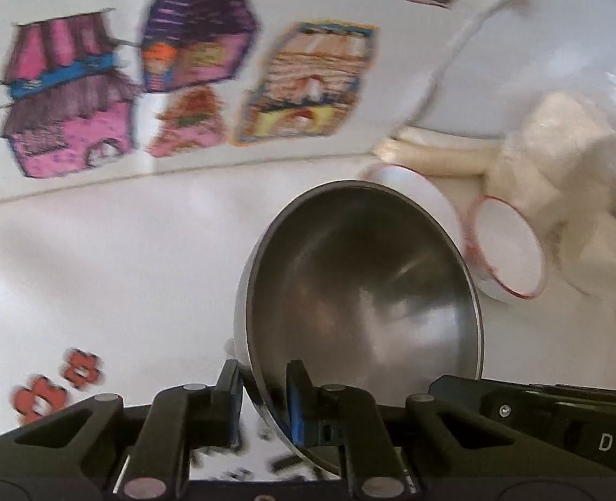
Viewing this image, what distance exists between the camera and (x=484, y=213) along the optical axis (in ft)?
1.052

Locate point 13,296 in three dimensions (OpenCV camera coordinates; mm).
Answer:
(-169, 25, 188)

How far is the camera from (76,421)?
0.077 m

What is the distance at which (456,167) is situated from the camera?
13.88 inches

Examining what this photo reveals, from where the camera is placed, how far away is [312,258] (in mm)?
170

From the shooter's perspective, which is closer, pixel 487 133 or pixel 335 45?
pixel 335 45

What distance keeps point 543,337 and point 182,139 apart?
13.81 inches

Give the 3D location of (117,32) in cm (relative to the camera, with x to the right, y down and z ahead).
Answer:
(-8.4, -10.3, 15.2)

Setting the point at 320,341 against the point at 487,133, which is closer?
the point at 320,341

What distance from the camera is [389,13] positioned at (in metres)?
0.206

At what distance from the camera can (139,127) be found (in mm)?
216

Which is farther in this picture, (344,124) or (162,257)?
(344,124)

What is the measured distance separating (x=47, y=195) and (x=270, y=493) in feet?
0.788

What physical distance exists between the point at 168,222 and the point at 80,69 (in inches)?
4.46

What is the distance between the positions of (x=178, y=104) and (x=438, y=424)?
8.09 inches

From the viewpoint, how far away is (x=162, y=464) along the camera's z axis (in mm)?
61

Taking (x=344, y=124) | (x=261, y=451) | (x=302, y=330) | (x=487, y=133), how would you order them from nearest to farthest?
(x=302, y=330), (x=261, y=451), (x=344, y=124), (x=487, y=133)

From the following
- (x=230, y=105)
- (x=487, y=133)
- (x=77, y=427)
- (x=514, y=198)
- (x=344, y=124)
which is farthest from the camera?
(x=487, y=133)

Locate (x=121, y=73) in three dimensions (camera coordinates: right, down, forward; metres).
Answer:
(-0.092, -0.092, 0.176)

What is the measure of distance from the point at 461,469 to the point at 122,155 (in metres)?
0.244

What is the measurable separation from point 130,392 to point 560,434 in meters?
0.204

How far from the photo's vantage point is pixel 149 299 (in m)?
0.221

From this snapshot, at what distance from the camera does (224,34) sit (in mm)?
182
